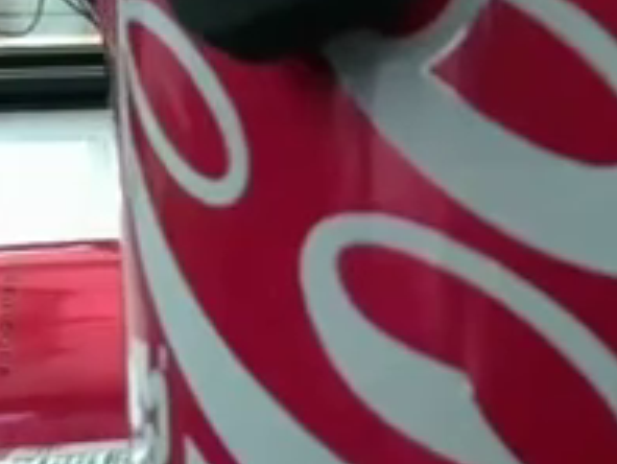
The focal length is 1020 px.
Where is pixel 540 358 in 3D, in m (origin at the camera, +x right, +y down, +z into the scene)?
(0.012, 0.007, 0.052)

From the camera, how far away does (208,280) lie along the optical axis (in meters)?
0.061

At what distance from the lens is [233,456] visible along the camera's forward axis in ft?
0.201

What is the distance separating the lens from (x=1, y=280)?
20.3cm

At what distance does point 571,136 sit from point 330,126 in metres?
0.013

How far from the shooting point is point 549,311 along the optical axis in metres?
0.051

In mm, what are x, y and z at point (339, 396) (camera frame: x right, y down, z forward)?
(2, 9, 56)

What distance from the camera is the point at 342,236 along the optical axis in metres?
0.055

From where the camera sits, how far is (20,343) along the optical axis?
0.630 ft

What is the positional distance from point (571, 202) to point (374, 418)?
1.6cm

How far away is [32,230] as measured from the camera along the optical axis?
403 mm

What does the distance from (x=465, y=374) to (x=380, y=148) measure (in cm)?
1.2

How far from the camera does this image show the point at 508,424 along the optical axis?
0.052 m

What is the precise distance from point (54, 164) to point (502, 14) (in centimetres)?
44.1

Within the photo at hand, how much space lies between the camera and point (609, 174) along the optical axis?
5.0cm

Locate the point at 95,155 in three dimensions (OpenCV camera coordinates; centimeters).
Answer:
(-9.4, -3.3, 48.5)
